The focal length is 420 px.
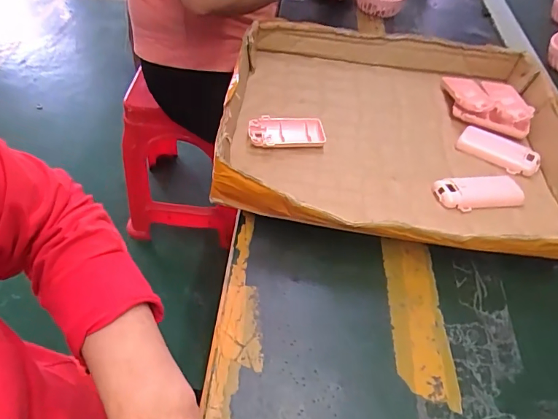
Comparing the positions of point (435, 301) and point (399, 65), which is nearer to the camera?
point (435, 301)

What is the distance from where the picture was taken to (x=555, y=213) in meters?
0.504

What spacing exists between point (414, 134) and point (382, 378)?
324 millimetres

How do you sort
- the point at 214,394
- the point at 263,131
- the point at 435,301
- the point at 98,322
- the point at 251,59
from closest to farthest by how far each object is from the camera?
1. the point at 98,322
2. the point at 214,394
3. the point at 435,301
4. the point at 263,131
5. the point at 251,59

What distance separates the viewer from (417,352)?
386mm

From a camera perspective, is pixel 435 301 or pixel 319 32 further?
pixel 319 32

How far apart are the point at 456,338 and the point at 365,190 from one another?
180 millimetres

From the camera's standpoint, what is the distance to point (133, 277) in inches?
12.12

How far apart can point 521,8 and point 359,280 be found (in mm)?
968

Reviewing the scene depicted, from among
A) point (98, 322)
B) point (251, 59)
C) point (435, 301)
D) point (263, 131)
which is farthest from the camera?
point (251, 59)

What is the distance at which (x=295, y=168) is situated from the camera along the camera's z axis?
51.2cm

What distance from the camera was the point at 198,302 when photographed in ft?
3.666

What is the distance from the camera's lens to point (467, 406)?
14.24 inches

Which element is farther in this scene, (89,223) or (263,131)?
(263,131)

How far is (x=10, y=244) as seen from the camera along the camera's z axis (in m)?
0.273

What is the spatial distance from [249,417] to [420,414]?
13.9 centimetres

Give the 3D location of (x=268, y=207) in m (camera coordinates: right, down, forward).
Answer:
(-0.011, -0.002, 0.424)

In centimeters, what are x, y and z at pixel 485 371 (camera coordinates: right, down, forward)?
(17.7, 14.0, 38.3)

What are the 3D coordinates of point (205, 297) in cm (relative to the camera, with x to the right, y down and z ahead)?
(-19.8, 23.6, 112.0)

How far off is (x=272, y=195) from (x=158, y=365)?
0.621 feet

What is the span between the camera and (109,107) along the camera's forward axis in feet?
4.830

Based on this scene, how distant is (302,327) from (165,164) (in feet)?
3.611

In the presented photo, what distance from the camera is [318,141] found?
0.533m
